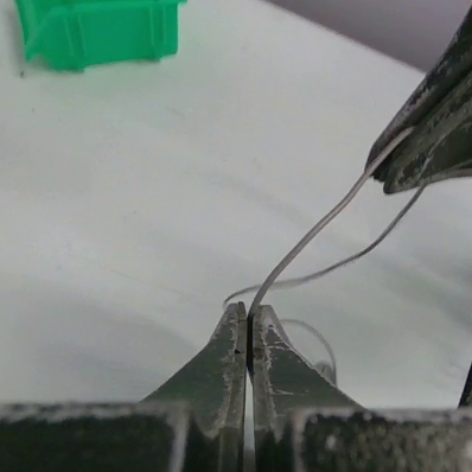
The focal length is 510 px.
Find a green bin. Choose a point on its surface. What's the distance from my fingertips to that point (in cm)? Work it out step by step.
Where the fingertips would meet: at (251, 317), depth ≈ 14.9 cm
Green bin: at (97, 11), depth ≈ 52.7 cm
Forward = object depth − fingertip depth = 52.7 − 14.9 = 37.8 cm
Right of the fingertips ≈ -16.4 cm
Down from the fingertips ≈ -26.9 cm
Straight-line distance = √(forward² + right² + down²) = √(37.8² + (-16.4)² + (-26.9)²) = 49.2 cm
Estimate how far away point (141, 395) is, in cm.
41.4
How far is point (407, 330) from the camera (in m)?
0.476
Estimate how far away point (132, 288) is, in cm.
45.9
